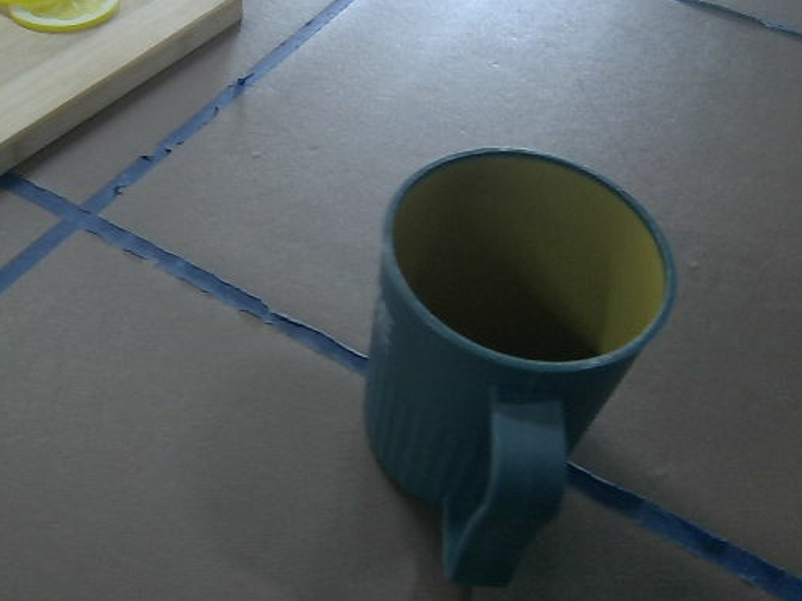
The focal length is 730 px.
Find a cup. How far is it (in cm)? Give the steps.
Location: (529, 274)
Edges: (401, 486), (581, 166)
Apparent span = sqrt((581 - 401)^2 + (486 - 166)^2) = 367 px
Actual span ≈ 11.9 cm
Depth = focal length * actual span / apparent span = 730 * 11.9 / 367 = 23.7 cm
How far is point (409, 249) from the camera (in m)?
0.231
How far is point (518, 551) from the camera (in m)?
0.193
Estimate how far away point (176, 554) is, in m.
0.228
